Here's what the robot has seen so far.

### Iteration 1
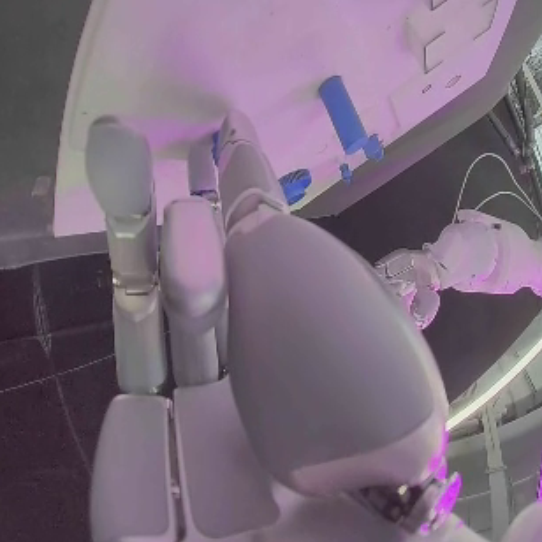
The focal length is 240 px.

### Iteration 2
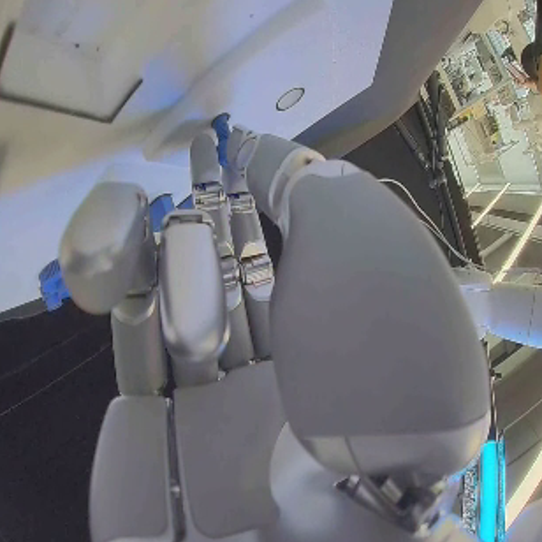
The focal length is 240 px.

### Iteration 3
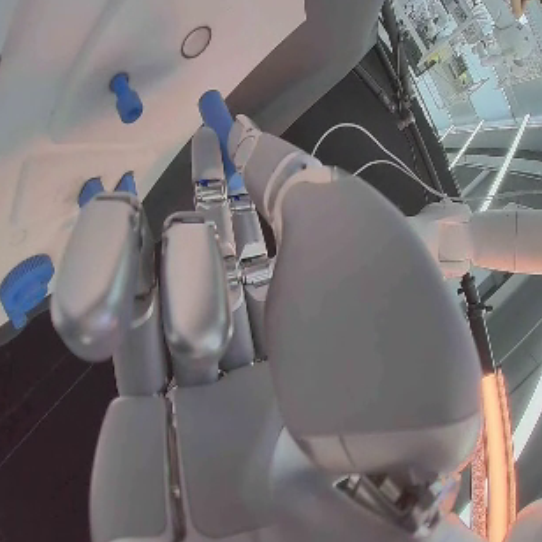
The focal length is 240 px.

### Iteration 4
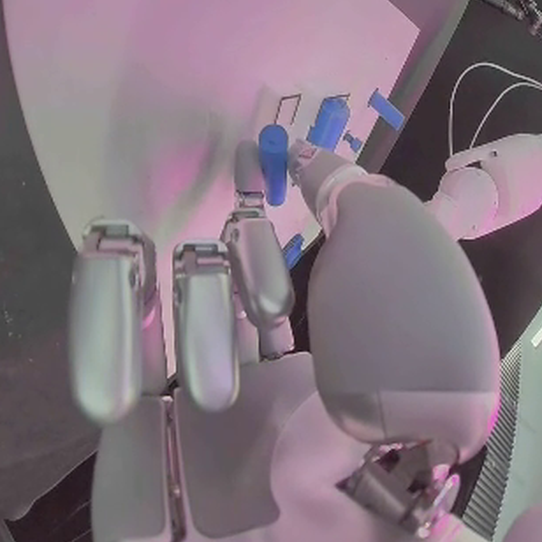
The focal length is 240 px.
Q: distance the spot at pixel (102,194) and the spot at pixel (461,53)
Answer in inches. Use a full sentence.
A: Taking depth into account, the spot at pixel (102,194) and the spot at pixel (461,53) are 31.5 inches apart.
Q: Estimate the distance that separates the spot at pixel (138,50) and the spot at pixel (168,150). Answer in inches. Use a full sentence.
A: distance from the spot at pixel (138,50) to the spot at pixel (168,150) is roughly 1.7 inches
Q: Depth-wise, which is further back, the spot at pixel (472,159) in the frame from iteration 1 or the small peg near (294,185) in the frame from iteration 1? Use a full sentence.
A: Comparing the spot at pixel (472,159) in the frame from iteration 1 with the small peg near (294,185) in the frame from iteration 1, the object at greater depth is the spot at pixel (472,159) in the frame from iteration 1.
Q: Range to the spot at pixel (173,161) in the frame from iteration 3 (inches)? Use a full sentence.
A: The spot at pixel (173,161) in the frame from iteration 3 lies at roughly 9.5 inches from the camera.
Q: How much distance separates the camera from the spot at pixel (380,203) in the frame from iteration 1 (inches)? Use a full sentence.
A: Seen from the camera, the spot at pixel (380,203) in the frame from iteration 1 lies at a depth of 28.0 inches.
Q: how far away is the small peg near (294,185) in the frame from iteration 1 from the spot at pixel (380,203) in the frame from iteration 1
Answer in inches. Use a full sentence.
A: distance from the spot at pixel (380,203) in the frame from iteration 1 to the small peg near (294,185) in the frame from iteration 1 is roughly 22.2 inches
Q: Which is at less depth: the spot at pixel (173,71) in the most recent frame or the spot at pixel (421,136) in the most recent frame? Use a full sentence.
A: The spot at pixel (173,71) in the most recent frame and the spot at pixel (421,136) in the most recent frame differ in depth, and the closer of them is the spot at pixel (173,71) in the most recent frame.
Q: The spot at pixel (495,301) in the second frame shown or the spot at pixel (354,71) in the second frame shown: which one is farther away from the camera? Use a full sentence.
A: Of the pair the spot at pixel (495,301) in the second frame shown and the spot at pixel (354,71) in the second frame shown, the one farther out is the spot at pixel (495,301) in the second frame shown.
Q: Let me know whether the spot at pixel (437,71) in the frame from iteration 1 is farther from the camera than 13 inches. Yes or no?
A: No
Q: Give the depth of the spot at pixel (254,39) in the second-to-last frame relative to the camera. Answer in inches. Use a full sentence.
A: Along the camera's viewing axis, the spot at pixel (254,39) in the second-to-last frame is 5.9 inches out.
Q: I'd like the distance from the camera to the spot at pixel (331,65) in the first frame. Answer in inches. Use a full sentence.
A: The camera is separated from the spot at pixel (331,65) in the first frame by 4.8 inches.
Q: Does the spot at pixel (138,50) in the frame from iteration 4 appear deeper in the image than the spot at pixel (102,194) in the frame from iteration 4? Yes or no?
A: No
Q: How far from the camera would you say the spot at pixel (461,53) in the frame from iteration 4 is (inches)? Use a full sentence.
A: From where the picture was taken, the spot at pixel (461,53) in the frame from iteration 4 is about 15.5 inches away.
